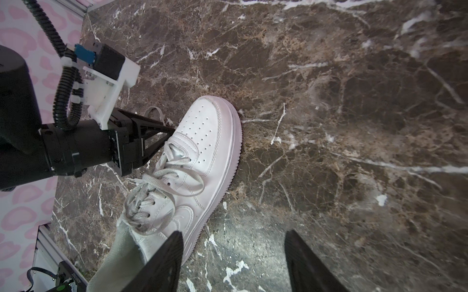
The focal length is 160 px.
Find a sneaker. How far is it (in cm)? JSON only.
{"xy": [176, 197], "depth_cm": 20.7}
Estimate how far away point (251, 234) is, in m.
0.231
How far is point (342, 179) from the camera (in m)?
0.187
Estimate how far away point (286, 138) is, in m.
0.219
